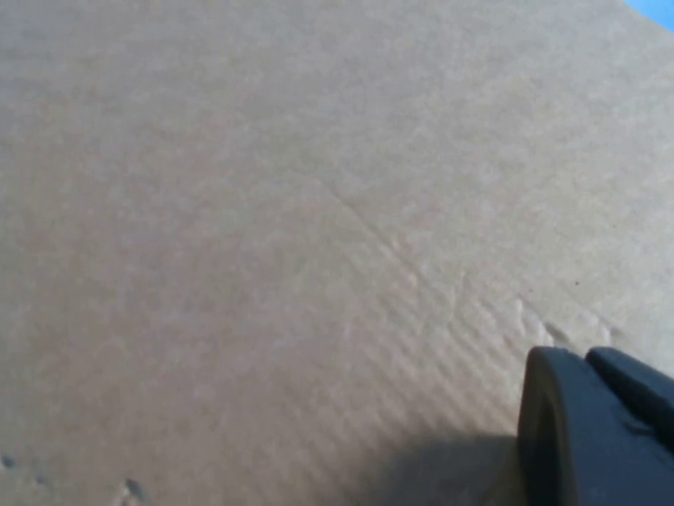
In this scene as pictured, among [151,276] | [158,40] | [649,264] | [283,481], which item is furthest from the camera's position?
[158,40]

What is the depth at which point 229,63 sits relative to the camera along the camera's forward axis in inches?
6.52

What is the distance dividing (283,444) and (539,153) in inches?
3.98

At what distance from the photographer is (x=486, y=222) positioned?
0.14m

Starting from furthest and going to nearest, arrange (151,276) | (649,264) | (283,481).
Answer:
(649,264), (151,276), (283,481)

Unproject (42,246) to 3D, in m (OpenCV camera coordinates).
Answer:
(-0.054, -0.002, 0.120)

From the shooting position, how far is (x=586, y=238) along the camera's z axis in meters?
0.14

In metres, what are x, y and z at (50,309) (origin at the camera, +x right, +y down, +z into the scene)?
(-0.049, 0.009, 0.111)

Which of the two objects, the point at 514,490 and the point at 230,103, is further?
the point at 230,103

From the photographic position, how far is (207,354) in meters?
0.11

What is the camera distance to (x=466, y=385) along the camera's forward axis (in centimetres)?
11.5

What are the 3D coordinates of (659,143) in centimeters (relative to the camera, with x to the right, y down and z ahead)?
(8.7, -3.1, 17.2)

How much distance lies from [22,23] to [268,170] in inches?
3.09

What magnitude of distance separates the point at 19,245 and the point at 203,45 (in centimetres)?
7.7

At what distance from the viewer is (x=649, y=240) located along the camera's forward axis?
147 millimetres

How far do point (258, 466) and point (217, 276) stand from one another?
38 millimetres

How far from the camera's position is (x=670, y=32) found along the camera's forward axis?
0.21m

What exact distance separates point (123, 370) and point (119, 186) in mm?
44

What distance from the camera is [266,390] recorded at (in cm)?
10.8

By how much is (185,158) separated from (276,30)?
59 millimetres

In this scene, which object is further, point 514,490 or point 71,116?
point 71,116

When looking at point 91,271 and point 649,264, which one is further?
point 649,264

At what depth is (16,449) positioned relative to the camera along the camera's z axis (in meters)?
0.10
